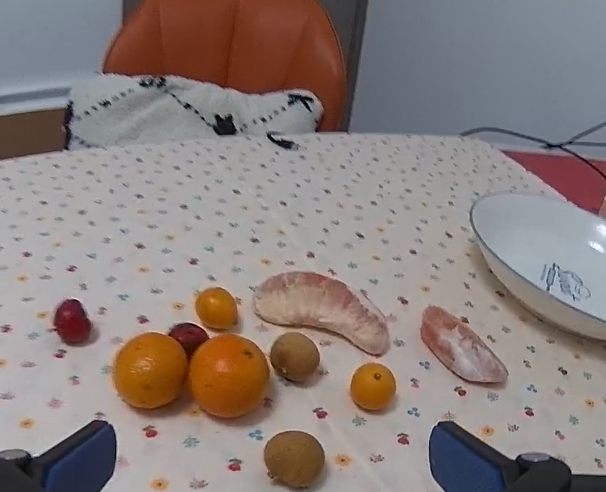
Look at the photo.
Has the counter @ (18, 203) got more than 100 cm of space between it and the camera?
No
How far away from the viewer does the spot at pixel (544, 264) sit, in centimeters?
43.0 cm
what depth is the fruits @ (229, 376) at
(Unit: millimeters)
240 mm
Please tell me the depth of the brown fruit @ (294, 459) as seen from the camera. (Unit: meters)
0.215 m
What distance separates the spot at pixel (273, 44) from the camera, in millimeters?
990 mm
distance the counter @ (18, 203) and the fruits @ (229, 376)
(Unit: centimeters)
30.5 cm
